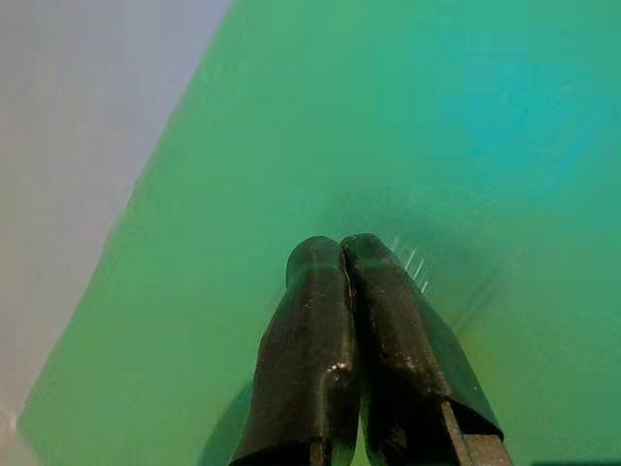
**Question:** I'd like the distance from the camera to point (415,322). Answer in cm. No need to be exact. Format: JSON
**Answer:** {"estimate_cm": 6}

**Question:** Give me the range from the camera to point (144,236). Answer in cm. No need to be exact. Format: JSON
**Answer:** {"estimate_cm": 16}

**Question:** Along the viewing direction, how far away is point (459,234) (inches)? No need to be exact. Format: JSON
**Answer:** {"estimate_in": 5}

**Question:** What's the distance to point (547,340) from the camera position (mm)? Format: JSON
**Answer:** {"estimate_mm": 111}

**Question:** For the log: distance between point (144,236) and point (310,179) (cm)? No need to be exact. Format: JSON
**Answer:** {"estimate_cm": 8}

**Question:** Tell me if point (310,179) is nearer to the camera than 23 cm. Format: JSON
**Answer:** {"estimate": true}

